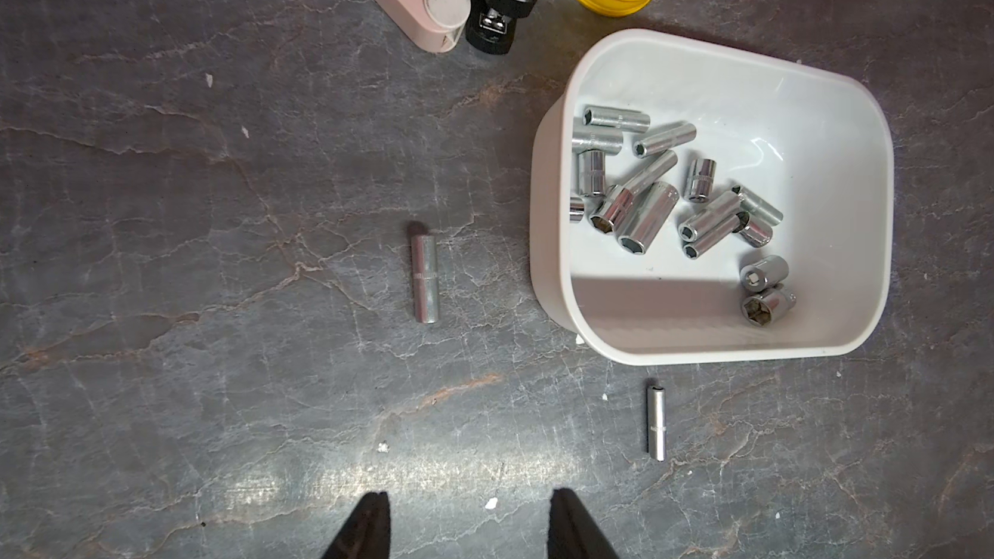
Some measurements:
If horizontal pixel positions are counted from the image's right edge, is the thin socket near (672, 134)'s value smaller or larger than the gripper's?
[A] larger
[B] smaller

B

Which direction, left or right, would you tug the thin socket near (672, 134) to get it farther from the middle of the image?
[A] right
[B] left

A

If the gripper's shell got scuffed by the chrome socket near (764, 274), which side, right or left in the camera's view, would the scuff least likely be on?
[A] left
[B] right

A

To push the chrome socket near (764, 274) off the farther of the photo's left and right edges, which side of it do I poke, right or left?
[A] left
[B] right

B

